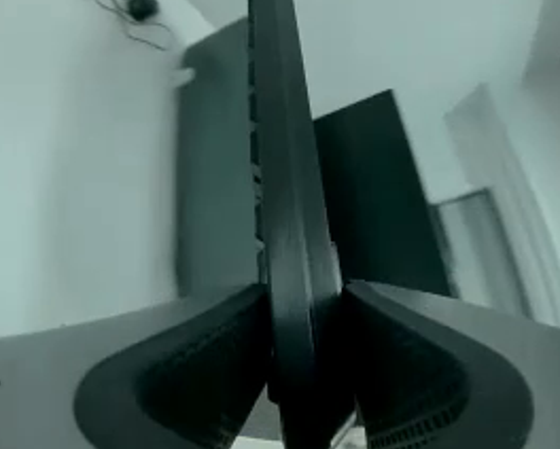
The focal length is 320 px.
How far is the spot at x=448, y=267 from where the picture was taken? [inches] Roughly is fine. Looks like 20 inches.
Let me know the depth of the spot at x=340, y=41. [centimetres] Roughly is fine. Estimated at 175 centimetres.
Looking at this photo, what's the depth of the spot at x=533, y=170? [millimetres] The camera is 2538 millimetres from the spot at x=533, y=170.
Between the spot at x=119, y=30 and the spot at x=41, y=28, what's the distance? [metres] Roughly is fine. Just about 0.19 metres.
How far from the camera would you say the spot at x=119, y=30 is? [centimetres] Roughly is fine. Approximately 55 centimetres.
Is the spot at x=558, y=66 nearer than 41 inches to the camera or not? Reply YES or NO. NO
